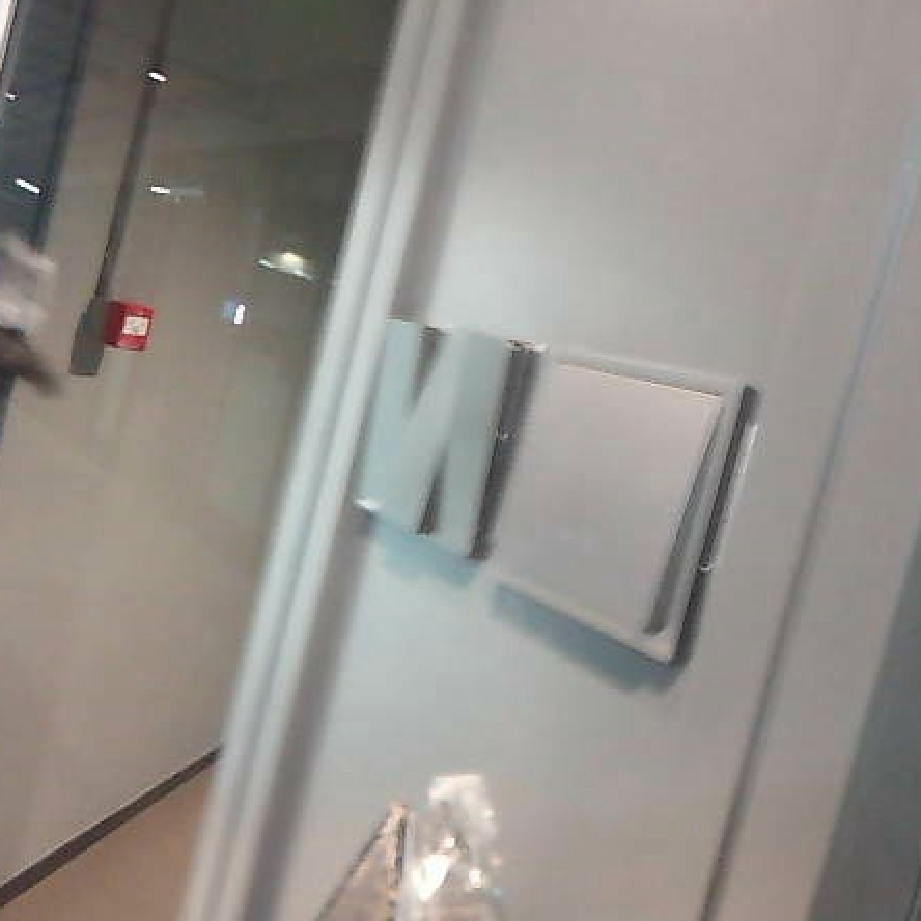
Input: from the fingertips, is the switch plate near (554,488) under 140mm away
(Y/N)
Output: N.
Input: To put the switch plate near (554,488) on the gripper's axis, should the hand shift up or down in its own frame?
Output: Down.
